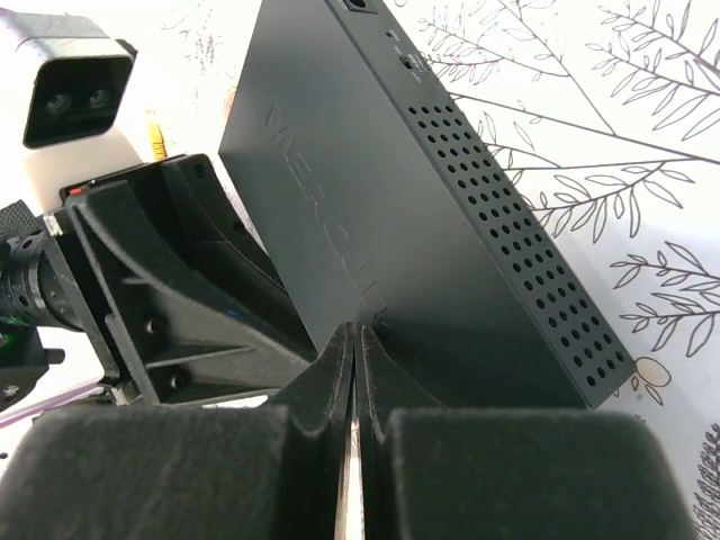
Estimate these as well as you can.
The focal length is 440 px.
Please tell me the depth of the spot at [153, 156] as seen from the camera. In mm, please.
376 mm.
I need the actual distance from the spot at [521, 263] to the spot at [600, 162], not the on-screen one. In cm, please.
3.0 cm.
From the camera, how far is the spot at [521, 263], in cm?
10.8 cm.
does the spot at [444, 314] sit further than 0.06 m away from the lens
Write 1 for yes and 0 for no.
1
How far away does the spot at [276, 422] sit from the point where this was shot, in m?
0.035 m.
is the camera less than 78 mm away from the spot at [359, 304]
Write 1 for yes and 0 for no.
0
